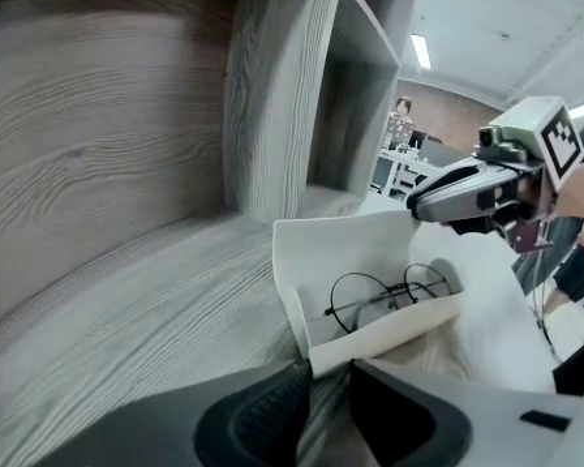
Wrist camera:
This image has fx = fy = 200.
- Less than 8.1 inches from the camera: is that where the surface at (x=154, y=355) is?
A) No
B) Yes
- B
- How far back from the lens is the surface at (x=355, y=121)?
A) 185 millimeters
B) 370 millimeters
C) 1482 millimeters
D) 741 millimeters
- B
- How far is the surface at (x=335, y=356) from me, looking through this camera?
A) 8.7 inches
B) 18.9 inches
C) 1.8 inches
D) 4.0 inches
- D
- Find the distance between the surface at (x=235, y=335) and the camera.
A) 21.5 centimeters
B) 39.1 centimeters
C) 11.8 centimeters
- C
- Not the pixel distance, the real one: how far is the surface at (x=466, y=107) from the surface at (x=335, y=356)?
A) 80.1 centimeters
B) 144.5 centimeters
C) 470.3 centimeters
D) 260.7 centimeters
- C
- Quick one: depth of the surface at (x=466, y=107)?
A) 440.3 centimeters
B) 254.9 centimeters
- B
